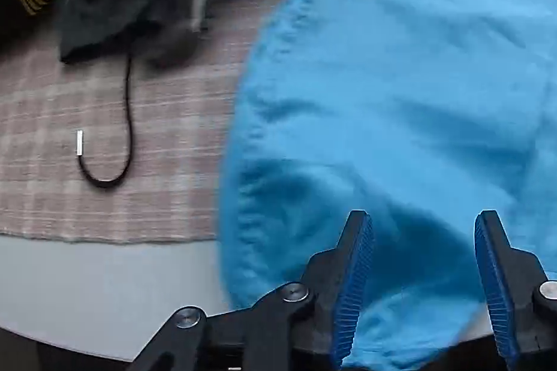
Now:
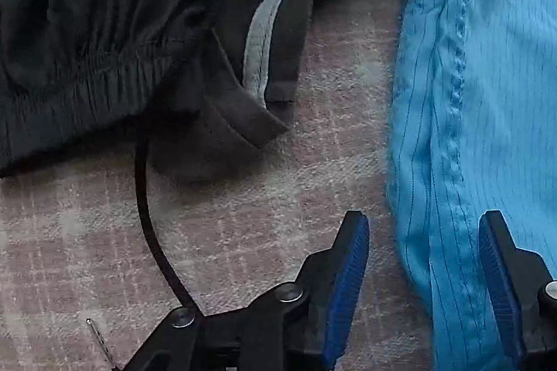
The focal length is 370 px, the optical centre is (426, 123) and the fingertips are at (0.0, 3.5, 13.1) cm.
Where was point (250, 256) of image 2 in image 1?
[171, 105]
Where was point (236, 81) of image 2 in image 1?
[184, 16]
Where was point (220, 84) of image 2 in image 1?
[176, 16]
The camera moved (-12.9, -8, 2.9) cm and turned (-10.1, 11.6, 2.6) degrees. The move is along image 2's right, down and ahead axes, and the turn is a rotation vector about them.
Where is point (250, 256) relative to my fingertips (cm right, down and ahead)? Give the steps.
Match in image 1: (171, 105)
Lens distortion: too large to triangulate
Estimated depth ≈ 12.1 cm
Right of the camera ≈ -6.6 cm
Down from the camera ≈ 5.0 cm
Offset = (right, down, depth) - fingertips = (-6.6, 5.0, 12.1) - (0.0, 3.5, 13.1) = (-6.6, 1.5, -1.0) cm
Between the fingers? no
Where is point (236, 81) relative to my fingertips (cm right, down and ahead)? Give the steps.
Match in image 1: (184, 16)
Lens distortion: too large to triangulate
Estimated depth ≈ 11.6 cm
Right of the camera ≈ -6.6 cm
Down from the camera ≈ -1.4 cm
Offset = (right, down, depth) - fingertips = (-6.6, -1.4, 11.6) - (0.0, 3.5, 13.1) = (-6.6, -4.9, -1.5) cm
Between the fingers? no
